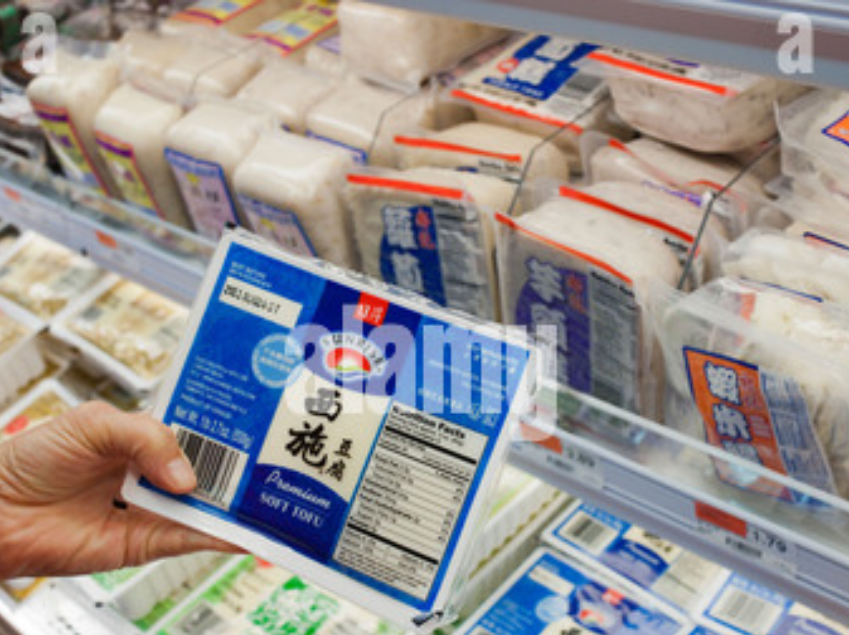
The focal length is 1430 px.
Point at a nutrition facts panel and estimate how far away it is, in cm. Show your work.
Pixel: (409, 500)
Edges: (381, 580), (442, 419)
Span in the image = √((442 − 381)² + (580 − 419)²) = 172 px
Actual span ≈ 6.7 cm
Distance from the camera = focal length × actual span / span in the image = 1430 × 6.7 / 172 = 55.7 cm
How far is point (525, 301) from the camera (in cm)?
66.9
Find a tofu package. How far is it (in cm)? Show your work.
Pixel: (341, 427)
Edges: (195, 306), (472, 537)
Span in the image = √((472 − 195)² + (537 − 306)²) = 361 px
Actual span ≈ 14.2 cm
Distance from the camera = focal length × actual span / span in the image = 1430 × 14.2 / 361 = 56.2 cm
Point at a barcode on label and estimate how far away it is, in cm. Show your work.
Pixel: (212, 467)
Edges: (175, 424), (230, 505)
Span in the image = √((230 − 175)² + (505 − 424)²) = 98 px
Actual span ≈ 4.0 cm
Distance from the camera = focal length × actual span / span in the image = 1430 × 4.0 / 98 = 58.4 cm
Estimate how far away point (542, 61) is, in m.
0.773
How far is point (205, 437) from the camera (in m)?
0.582
